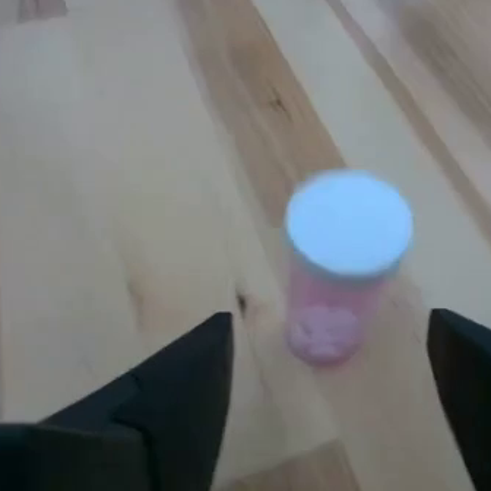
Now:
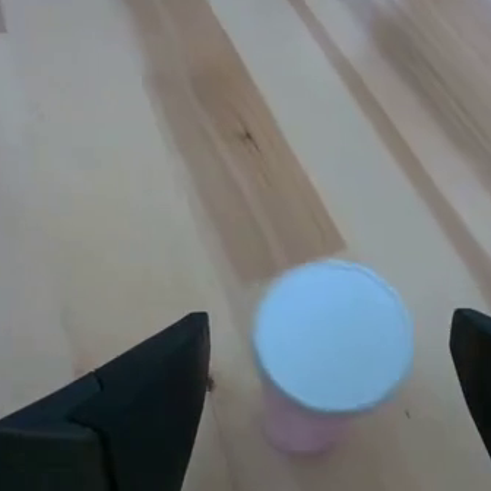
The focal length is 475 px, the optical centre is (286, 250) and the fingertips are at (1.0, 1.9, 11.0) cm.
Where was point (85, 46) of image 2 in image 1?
[136, 27]
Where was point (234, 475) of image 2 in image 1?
[269, 398]
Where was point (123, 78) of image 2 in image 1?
[169, 55]
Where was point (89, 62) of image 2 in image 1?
[140, 41]
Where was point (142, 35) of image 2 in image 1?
[186, 20]
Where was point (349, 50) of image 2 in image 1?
[376, 35]
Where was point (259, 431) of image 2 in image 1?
[286, 343]
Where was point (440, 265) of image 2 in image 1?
[450, 217]
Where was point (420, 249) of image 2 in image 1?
[432, 203]
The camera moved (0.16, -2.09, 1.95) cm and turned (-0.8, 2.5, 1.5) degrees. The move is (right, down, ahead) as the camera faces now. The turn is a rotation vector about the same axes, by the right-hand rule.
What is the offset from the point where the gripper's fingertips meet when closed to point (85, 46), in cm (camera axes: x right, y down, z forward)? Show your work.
In image 1: (136, 27)
Lens distortion: small
Corrected for the turn = (136, 27) rotated by (0.8, -2.5, -1.5) degrees = (106, 20)
Disparity in y = 20 - 46 = -26 px
Pixels from centre = 20 - 250 = -230 px
Depth = (focal length * move down - pixels from centre * move ahead) / disparity = (475 * (-2.09) - (-230) * 1.95) / (-26) = (-992.75 - (-448.5)) / (-26) = -544.25 / (-26) = 20.9 cm
Right of the camera = (x - centre x) * depth / focal length = (85 - 286) * 20.9 / 475 = -8.8 cm
Down from the camera = (y - centre y) * depth / focal length = (46 - 250) * 20.9 / 475 = -9.0 cm
From the fingertips = (right, down, depth) - fingertips = (-8.8, -9.0, 20.9) - (1.0, 1.9, 11.0) = (-9.8, -10.9, 9.9) cm
Would the fingertips close on that exact spot? no
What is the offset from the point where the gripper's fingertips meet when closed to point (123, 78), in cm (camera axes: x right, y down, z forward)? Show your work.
In image 1: (169, 55)
Lens distortion: small
Corrected for the turn = (169, 55) rotated by (0.8, -2.5, -1.5) degrees = (141, 48)
Disparity in y = 48 - 78 = -30 px
Pixels from centre = 48 - 250 = -202 px
Depth = (focal length * move down - pixels from centre * move ahead) / disparity = (475 * (-2.09) - (-202) * 1.95) / (-30) = (-992.75 - (-393.9)) / (-30) = -598.85 / (-30) = 20.0 cm
Right of the camera = (x - centre x) * depth / focal length = (123 - 286) * 20.0 / 475 = -6.9 cm
Down from the camera = (y - centre y) * depth / focal length = (78 - 250) * 20.0 / 475 = -7.2 cm
From the fingertips = (right, down, depth) - fingertips = (-6.9, -7.2, 20.0) - (1.0, 1.9, 11.0) = (-7.9, -9.1, 9.0) cm
Would the fingertips close on that exact spot? no
